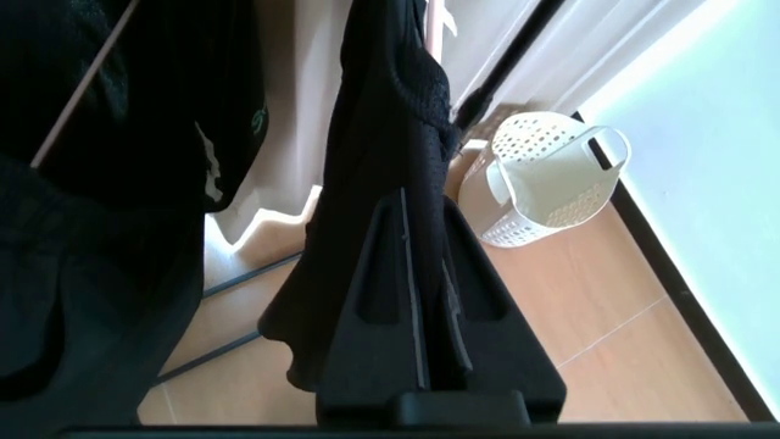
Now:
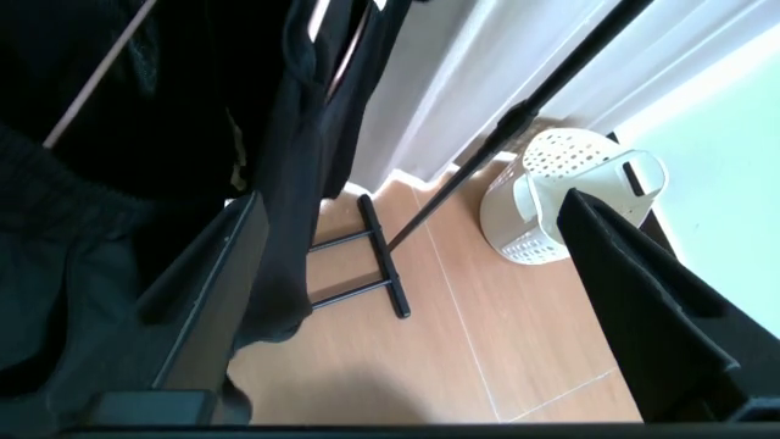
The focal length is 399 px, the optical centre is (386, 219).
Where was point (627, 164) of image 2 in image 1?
[592, 139]
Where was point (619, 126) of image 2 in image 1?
[582, 105]
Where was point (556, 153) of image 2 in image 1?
[524, 136]
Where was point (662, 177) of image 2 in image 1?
[625, 149]
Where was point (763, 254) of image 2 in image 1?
[725, 212]
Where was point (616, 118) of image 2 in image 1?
[577, 99]
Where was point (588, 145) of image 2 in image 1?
[553, 127]
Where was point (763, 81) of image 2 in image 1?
[705, 49]
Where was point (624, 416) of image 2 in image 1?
[616, 381]
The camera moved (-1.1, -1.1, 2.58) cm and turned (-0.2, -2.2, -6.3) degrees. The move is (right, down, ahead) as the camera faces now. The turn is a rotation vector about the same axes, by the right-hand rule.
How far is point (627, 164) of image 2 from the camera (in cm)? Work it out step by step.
Same point in image 1: (592, 139)
Lens distortion: small
Without the rotation = (592, 139) rotated by (0.2, 2.2, 6.3) degrees = (620, 160)
Shift in x = 620 − 627 = -7 px, too small to triangulate
Depth by eye ≈ 122.7 cm
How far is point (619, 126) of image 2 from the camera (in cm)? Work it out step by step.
Same point in image 1: (582, 105)
Lens distortion: small
Without the rotation = (582, 105) rotated by (0.2, 2.2, 6.3) degrees = (613, 125)
Shift in x = 613 − 619 = -6 px, too small to triangulate
Depth by eye ≈ 148.6 cm
